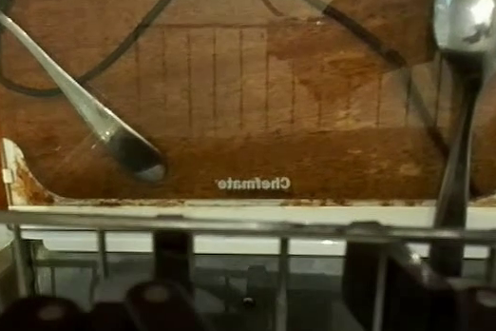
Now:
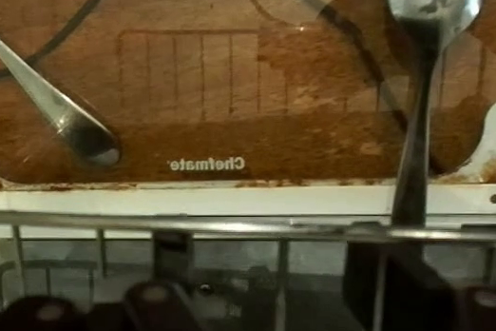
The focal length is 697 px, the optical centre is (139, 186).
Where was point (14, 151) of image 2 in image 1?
[63, 166]
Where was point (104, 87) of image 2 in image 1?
[152, 107]
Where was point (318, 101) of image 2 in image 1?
[360, 124]
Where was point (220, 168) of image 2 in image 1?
[266, 187]
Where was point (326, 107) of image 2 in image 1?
[367, 130]
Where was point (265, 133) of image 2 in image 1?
[307, 153]
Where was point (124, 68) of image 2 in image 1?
[172, 90]
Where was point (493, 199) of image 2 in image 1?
out of view
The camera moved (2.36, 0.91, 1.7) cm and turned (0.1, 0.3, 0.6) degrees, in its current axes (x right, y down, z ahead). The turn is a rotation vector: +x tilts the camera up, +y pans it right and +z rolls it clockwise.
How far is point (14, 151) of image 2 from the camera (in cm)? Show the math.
Same point in image 1: (63, 166)
Lens distortion: small
With the camera's turn undone = (63, 166) rotated by (-0.1, -0.3, -0.6) degrees = (59, 168)
Disparity in x = 59 - 14 = 45 px
Pixels from centre = 59 - 139 = -80 px
Depth = (focal length * move right - pixels from centre * move ahead) / disparity = (697 * 2.36 - (-80) * 1.7) / 45 = (1644.92 - (-136)) / 45 = 1780.92 / 45 = 39.6 cm
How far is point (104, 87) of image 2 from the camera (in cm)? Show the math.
Same point in image 1: (152, 107)
Lens distortion: small
With the camera's turn undone = (152, 107) rotated by (-0.1, -0.3, -0.6) degrees = (148, 108)
Disparity in x = 148 - 104 = 44 px
Pixels from centre = 148 - 139 = 9 px
Depth = (focal length * move right - pixels from centre * move ahead) / disparity = (697 * 2.36 - 9 * 1.7) / 44 = (1644.92 - 15.3) / 44 = 1629.62 / 44 = 37.0 cm
